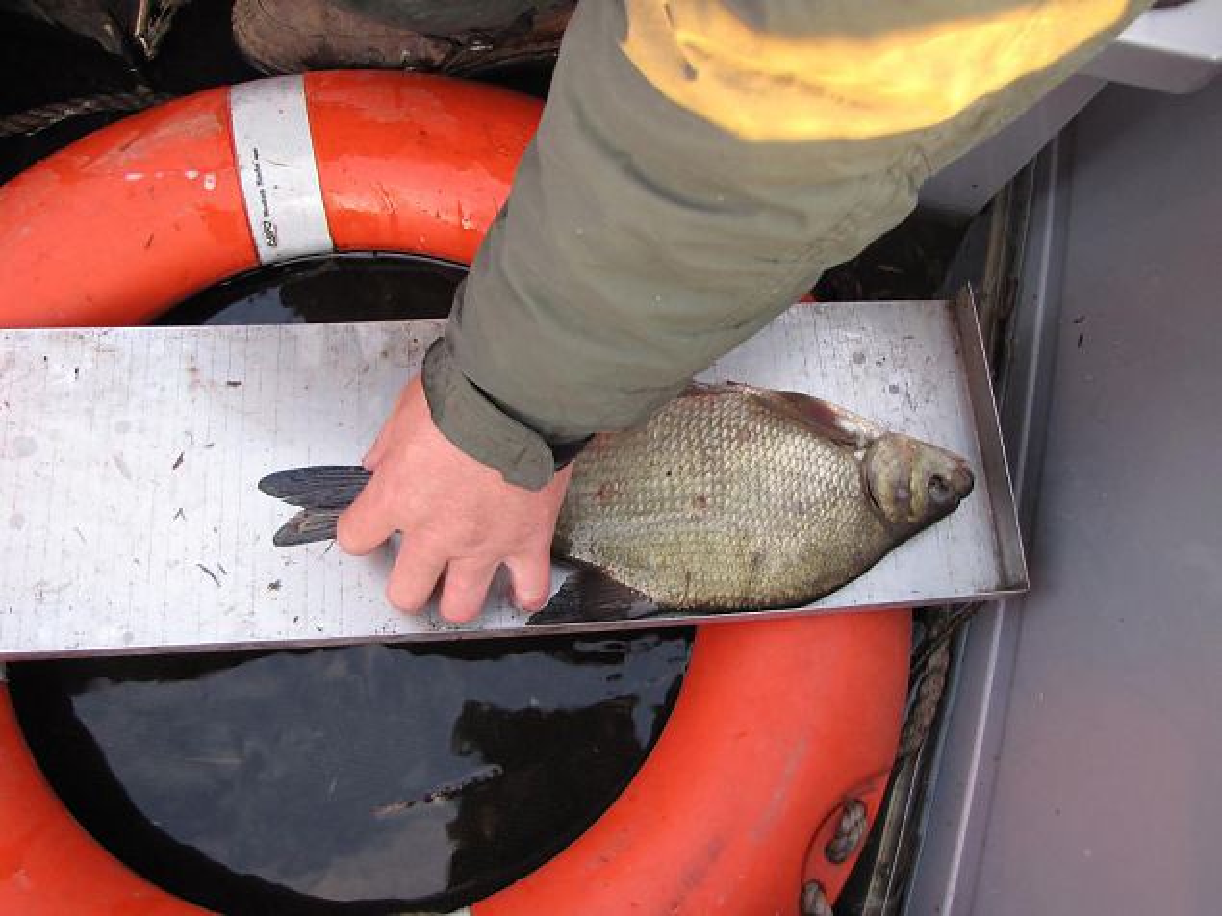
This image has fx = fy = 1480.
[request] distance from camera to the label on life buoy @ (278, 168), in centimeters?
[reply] 94
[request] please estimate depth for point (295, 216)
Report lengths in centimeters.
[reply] 96
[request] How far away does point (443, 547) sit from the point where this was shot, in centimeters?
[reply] 79
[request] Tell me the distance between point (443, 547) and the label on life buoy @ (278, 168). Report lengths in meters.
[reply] 0.30
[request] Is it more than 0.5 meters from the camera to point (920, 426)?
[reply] Yes.
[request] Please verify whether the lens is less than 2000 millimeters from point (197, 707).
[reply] Yes.
